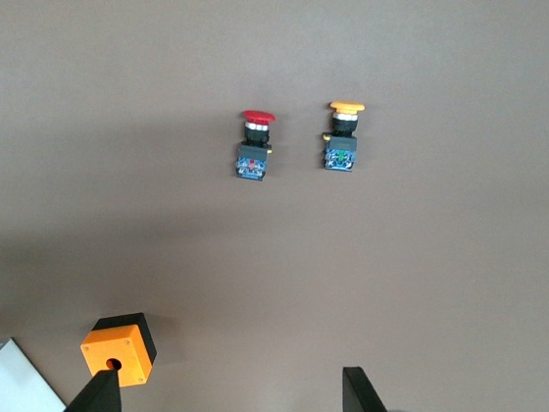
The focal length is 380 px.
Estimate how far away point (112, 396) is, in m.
0.147
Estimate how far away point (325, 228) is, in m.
0.510
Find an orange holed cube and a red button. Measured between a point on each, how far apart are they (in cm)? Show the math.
Orange holed cube: at (120, 343), depth: about 50.5 cm
Red button: at (255, 117), depth: about 43.3 cm
Offset in the image plane: about 33.3 cm
Depth offset = 50.5 - 43.3 = 7.2 cm
Total distance = sqrt(offset in the image plane^2 + depth offset^2) = sqrt(33.3^2 + 7.2^2) = 34.1 cm
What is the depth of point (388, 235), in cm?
51.3
